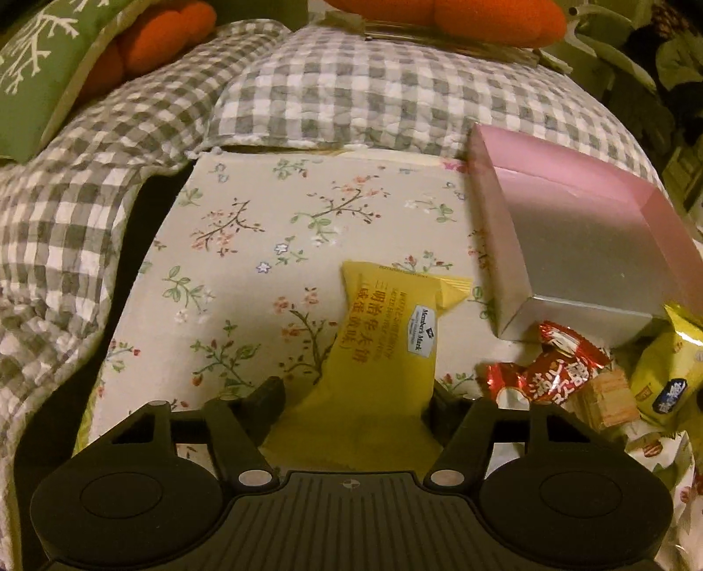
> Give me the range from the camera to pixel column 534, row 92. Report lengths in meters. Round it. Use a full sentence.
From the viewpoint of this photo, pixel column 534, row 92 is 0.26 m away.
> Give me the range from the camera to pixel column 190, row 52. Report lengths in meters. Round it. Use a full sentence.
From the viewpoint of this photo, pixel column 190, row 52 is 0.33 m away.
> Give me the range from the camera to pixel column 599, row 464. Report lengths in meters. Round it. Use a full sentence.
From the viewpoint of this photo, pixel column 599, row 464 is 0.05 m away.
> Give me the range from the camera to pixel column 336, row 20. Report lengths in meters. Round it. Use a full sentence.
From the viewpoint of this photo, pixel column 336, row 20 is 0.40 m away.
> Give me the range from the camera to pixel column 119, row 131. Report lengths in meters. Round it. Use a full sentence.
From the viewpoint of this photo, pixel column 119, row 131 is 0.20 m away.
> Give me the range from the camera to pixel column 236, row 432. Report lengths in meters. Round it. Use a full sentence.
From the viewpoint of this photo, pixel column 236, row 432 is 0.08 m away.
